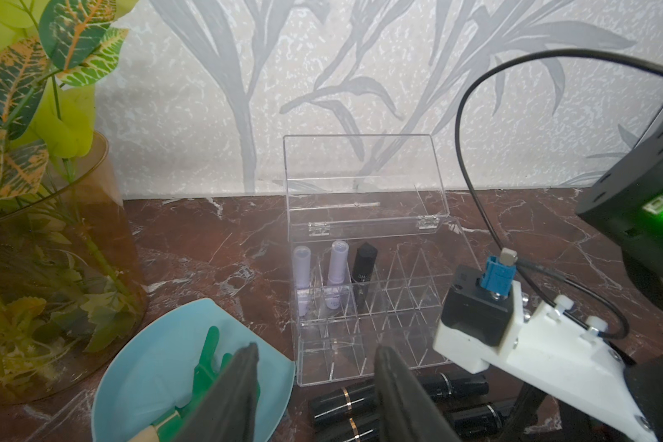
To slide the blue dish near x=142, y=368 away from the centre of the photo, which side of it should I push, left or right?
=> Right
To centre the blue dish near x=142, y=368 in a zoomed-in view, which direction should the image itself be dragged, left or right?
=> Right
